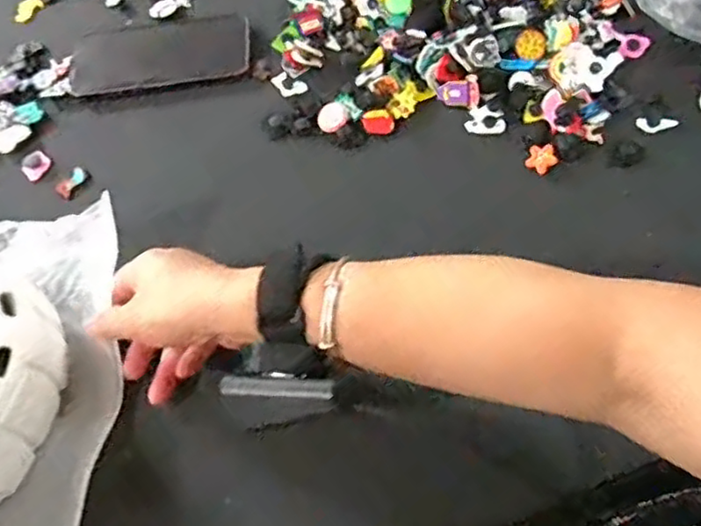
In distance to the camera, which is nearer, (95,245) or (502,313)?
(502,313)

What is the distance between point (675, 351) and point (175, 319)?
10.80 inches

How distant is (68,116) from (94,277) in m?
0.189

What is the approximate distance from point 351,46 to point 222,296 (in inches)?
12.09

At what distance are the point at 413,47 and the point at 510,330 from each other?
34.3 cm

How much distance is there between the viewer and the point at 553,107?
53.0cm

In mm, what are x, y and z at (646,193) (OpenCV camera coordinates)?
(237, -55, 514)

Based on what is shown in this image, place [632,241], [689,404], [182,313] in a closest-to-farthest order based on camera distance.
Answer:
1. [689,404]
2. [182,313]
3. [632,241]

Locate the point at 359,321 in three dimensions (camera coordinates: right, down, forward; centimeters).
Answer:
(0.6, 3.0, 36.0)

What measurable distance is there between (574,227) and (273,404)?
1.099ft

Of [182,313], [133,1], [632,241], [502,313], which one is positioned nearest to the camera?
[502,313]

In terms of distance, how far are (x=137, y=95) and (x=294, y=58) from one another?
144mm

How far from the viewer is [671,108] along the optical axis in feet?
1.734

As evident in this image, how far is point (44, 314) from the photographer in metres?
0.474

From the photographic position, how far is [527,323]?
320mm

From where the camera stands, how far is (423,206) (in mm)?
509

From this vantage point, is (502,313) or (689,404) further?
(502,313)

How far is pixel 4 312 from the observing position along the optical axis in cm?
45.4

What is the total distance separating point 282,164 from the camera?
555 millimetres

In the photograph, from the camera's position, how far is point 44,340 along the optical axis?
0.465 m

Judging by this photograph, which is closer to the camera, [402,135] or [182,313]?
[182,313]

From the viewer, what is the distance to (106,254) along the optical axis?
19.57 inches

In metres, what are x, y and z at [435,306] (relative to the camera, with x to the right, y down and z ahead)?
(0.043, 0.022, 0.340)
